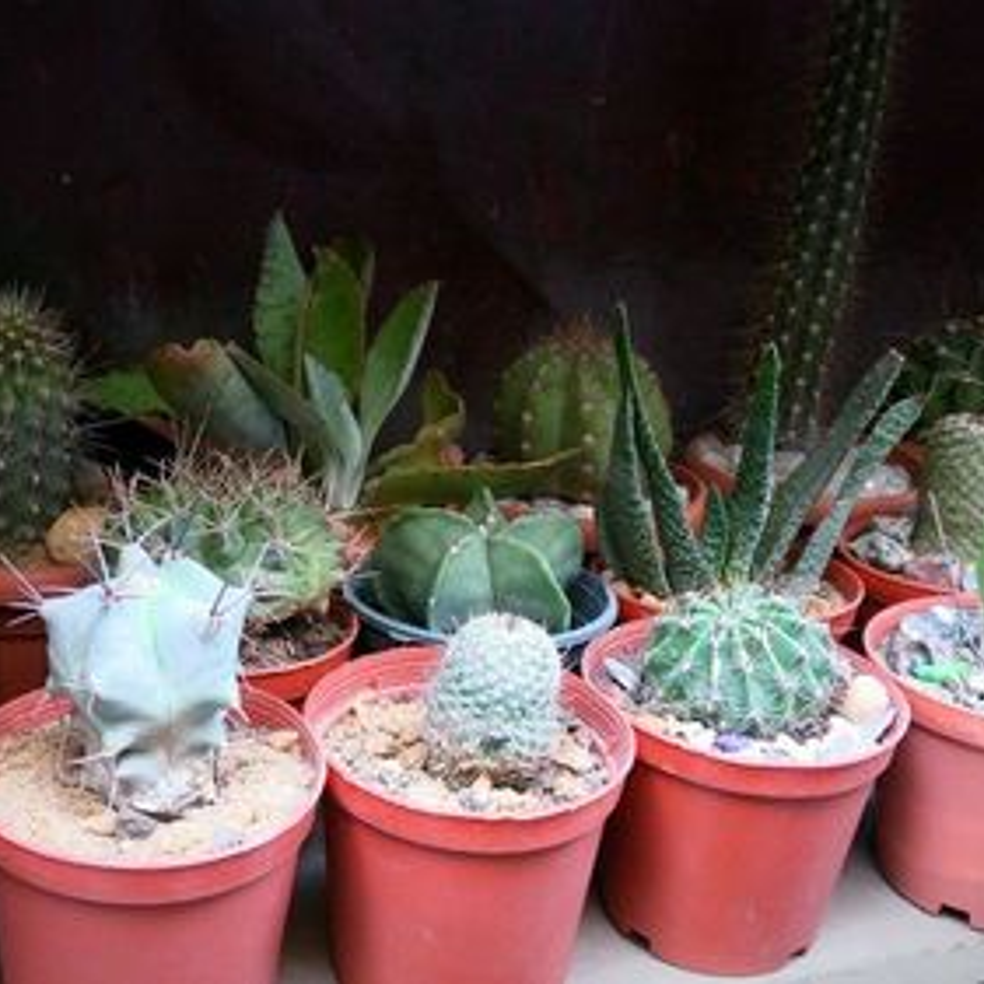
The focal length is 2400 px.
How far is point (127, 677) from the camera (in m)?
0.570
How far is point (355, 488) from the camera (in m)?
0.742
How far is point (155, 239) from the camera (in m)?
0.809
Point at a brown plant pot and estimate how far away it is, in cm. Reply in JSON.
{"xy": [730, 842], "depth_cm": 63.3}
